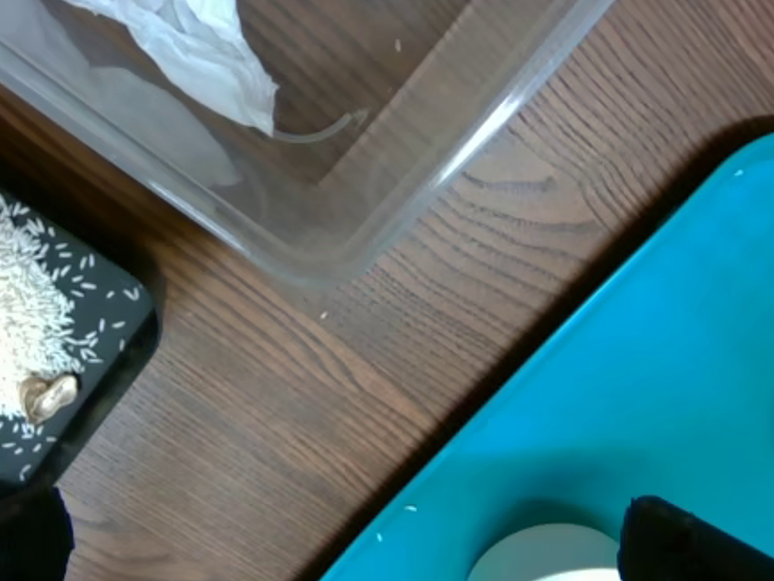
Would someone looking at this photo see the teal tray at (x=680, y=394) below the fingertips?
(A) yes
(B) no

B

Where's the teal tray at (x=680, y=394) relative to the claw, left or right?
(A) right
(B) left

A

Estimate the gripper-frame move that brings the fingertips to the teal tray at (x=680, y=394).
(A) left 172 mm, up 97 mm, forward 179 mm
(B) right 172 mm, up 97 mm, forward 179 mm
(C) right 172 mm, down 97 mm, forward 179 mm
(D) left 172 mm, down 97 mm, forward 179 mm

C

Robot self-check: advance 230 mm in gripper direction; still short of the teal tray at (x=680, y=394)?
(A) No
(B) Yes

A

